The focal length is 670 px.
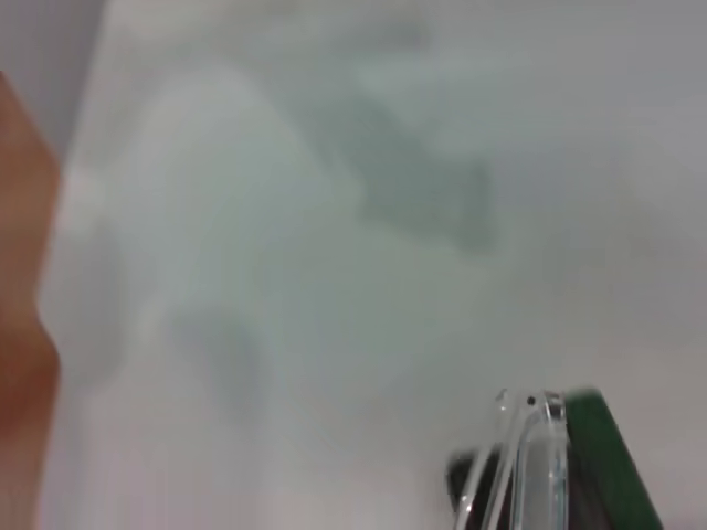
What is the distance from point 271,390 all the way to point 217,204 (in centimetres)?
15.2

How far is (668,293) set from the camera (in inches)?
17.28

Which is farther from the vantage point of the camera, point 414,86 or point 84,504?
point 414,86

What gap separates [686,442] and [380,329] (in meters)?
0.187

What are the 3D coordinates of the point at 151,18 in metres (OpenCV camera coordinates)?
(-0.188, -0.224, 0.608)

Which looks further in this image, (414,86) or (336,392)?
(414,86)

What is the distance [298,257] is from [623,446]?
0.241 meters

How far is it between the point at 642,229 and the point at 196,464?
1.088 ft

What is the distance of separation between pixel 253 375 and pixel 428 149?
0.223 metres

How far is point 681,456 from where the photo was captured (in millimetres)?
379

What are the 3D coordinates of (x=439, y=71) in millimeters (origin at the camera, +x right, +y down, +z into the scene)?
(66, -165, 567)

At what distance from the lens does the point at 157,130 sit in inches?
20.52

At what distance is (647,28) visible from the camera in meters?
0.601

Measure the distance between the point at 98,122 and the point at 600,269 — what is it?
0.389 metres

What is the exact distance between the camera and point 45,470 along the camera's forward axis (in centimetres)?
37.1

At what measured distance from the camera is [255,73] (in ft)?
1.847

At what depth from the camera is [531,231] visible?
0.467 metres

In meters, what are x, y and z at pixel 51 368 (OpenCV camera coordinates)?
(-0.186, 0.061, 0.406)

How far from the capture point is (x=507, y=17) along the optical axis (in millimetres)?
612

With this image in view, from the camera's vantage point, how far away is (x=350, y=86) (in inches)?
21.80
